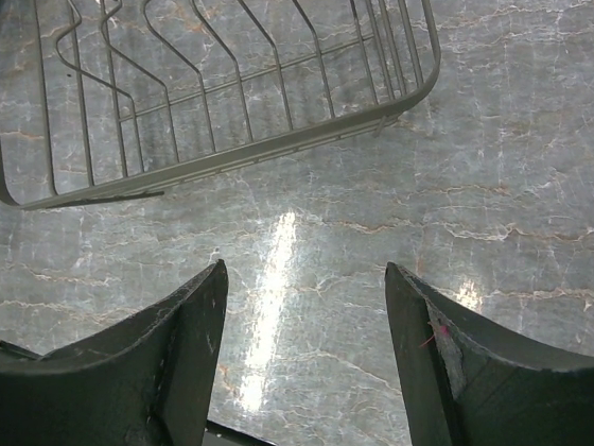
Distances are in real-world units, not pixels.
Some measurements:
distance the spot at pixel (281, 85) to the spot at pixel (397, 196) - 11.5 centimeters
front-most of the spot at pixel (188, 318), the spot at pixel (397, 196) - The spot at pixel (188, 318)
farther from viewpoint the spot at pixel (180, 404) vs the spot at pixel (298, 176) - The spot at pixel (298, 176)
the spot at pixel (407, 27) or the spot at pixel (436, 353) in front - The spot at pixel (436, 353)
d(the spot at pixel (436, 353), the spot at pixel (298, 176)) - 22.7 centimeters
